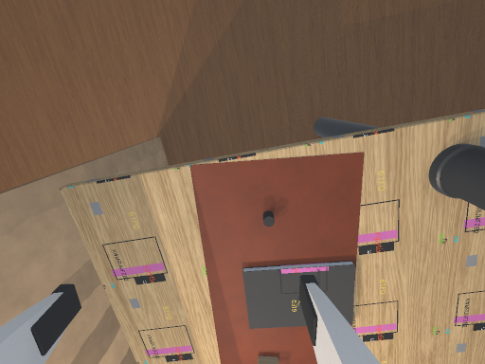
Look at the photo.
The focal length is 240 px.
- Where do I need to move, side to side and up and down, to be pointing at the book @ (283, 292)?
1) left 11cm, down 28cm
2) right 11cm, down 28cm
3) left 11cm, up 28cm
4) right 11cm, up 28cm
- 2
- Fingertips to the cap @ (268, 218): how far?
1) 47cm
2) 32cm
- 2
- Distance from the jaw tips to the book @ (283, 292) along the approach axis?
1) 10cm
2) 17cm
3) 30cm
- 3
